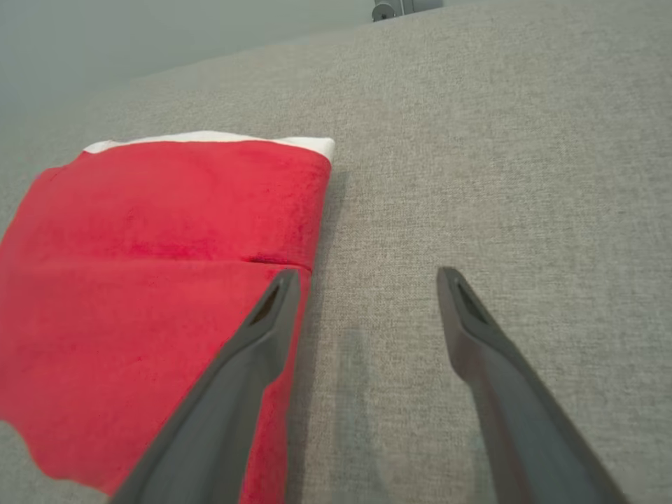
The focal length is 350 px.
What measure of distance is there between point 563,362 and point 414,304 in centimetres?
5.7

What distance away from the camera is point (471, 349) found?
3.18 inches

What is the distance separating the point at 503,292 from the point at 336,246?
0.251ft

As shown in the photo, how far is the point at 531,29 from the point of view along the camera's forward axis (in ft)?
0.680

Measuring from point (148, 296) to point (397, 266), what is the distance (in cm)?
10.2

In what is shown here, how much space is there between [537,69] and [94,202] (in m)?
0.237

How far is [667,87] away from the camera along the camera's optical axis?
156 mm

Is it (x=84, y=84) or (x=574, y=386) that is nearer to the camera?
(x=574, y=386)

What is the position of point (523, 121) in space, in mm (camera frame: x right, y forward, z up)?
(96, 170, 66)

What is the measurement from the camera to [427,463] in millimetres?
120

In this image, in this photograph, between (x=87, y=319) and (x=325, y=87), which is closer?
(x=87, y=319)

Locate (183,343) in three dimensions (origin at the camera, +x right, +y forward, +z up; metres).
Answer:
(-0.055, 0.128, -0.033)

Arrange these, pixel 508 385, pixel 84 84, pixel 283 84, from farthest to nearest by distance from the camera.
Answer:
pixel 84 84
pixel 283 84
pixel 508 385

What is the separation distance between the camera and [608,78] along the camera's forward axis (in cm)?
16.8

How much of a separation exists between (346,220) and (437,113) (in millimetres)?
81

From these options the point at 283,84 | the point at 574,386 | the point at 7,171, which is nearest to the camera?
the point at 574,386

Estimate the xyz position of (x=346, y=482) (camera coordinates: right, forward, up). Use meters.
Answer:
(0.004, 0.125, -0.084)

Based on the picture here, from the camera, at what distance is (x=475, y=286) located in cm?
13.9

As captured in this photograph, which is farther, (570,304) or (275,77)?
(275,77)

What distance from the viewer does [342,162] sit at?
0.626 ft

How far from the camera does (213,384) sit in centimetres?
7.0

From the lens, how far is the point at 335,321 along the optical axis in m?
0.151

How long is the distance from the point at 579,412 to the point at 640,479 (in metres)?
0.025
